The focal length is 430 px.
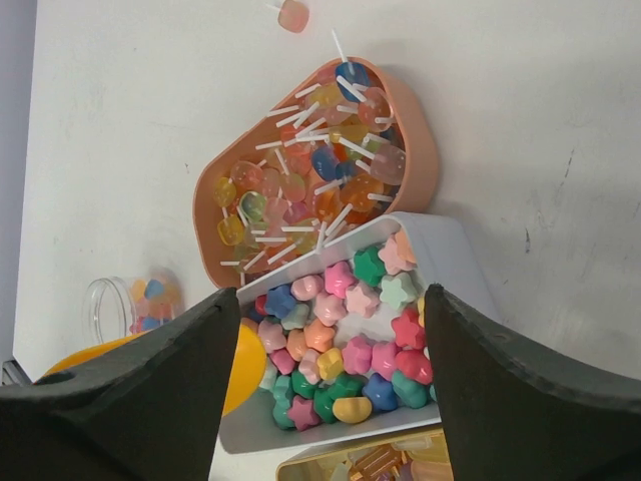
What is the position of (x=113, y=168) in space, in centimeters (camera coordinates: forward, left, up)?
(52.7, 24.9, 8.6)

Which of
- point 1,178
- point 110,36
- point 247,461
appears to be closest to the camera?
point 247,461

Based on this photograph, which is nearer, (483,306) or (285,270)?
(483,306)

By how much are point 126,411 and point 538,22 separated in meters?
0.248

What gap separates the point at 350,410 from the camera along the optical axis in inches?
10.20

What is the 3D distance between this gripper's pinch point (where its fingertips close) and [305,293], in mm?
148

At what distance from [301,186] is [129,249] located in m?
0.286

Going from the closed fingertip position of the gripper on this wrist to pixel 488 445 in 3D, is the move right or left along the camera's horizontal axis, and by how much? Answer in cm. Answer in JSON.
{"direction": "right", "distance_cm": 3.1}

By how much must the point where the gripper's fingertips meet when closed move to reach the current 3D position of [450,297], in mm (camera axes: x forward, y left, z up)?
(-22, -35, 2)

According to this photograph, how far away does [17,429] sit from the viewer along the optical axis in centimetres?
4.8

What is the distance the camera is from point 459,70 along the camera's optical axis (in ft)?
0.803

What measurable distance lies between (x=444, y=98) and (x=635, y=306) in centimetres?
14.6

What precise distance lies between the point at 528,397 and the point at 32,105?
863 millimetres

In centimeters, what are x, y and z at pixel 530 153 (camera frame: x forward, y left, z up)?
(21.9, -10.9, 4.5)

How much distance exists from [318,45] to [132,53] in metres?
0.286

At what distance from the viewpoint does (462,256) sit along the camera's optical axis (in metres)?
0.227

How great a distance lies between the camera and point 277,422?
319 mm

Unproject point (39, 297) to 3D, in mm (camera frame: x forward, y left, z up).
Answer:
(701, 450, -91)

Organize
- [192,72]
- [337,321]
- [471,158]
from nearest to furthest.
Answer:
[471,158]
[337,321]
[192,72]

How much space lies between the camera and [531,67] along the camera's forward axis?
8.63 inches

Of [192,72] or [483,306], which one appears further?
[192,72]

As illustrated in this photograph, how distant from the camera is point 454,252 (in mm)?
223

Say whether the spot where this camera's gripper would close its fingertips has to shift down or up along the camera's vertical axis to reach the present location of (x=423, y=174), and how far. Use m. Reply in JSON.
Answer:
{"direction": "up", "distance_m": 0.054}

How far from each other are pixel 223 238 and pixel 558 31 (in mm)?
259

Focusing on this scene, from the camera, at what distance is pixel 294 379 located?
1.009 feet

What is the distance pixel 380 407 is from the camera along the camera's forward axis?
0.261 meters
